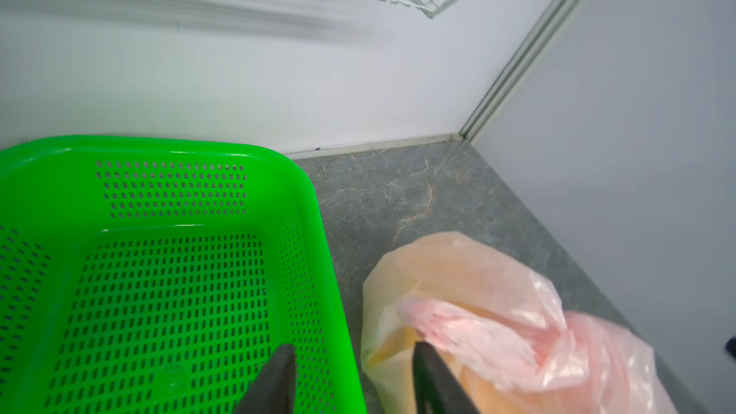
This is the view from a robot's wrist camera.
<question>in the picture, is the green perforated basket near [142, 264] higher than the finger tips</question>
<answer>yes</answer>
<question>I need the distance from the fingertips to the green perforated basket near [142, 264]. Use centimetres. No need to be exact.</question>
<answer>29 cm</answer>
